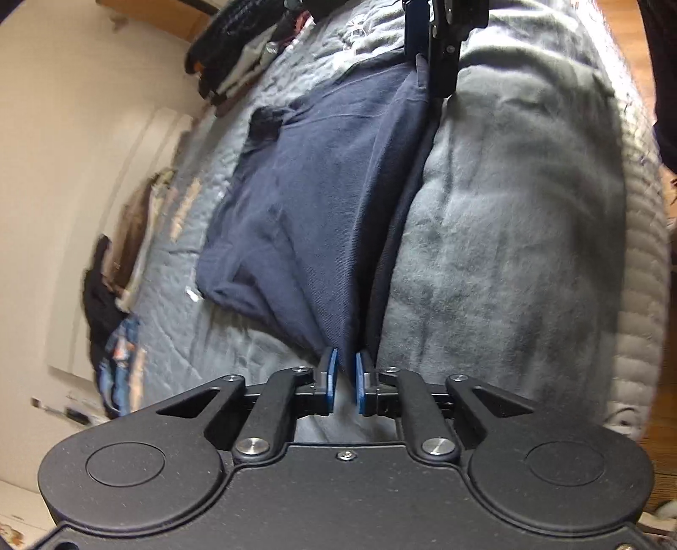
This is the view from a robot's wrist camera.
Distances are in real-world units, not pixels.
**Question:** How far does the spot at (574,448) sit from the spot at (586,277)? Answer in a sentence.
**Answer:** The spot at (586,277) and the spot at (574,448) sit about 3 inches from each other.

**Question:** So how far away from us is the spot at (85,190) in this picture? Answer in a sentence.
**Answer:** The z-distance from the camera to the spot at (85,190) is 52 inches.

**Question:** What is the true 3D distance from the spot at (304,321) to the spot at (482,349)? Answer in a sentence.
**Answer:** The real-world distance between the spot at (304,321) and the spot at (482,349) is approximately 5 inches.

**Question:** How far is the spot at (304,321) from where the picture was taken? Answer in a sentence.
**Answer:** From the lens, the spot at (304,321) is about 8 inches away.

**Question:** Report the depth value at the spot at (586,277). Answer in a sentence.
**Answer:** Relative to the camera, the spot at (586,277) sits at a depth of 4 inches.

**Question:** checking depth order, the spot at (517,312) or the spot at (574,448) nearer the camera? Answer in a sentence.
**Answer:** Comparing the spot at (517,312) and the spot at (574,448), the smaller distance from the camera belongs to the spot at (574,448).

**Question:** What's nearer the camera in this picture, the spot at (284,57) or the spot at (482,349)? Answer in a sentence.
**Answer:** Between the spot at (482,349) and the spot at (284,57), the nearer to the camera turns out to be the spot at (482,349).

**Question:** how far is it the spot at (517,312) to the spot at (284,57)
Answer in a sentence.
**Answer:** The actual distance between the spot at (517,312) and the spot at (284,57) is close to 27 inches.

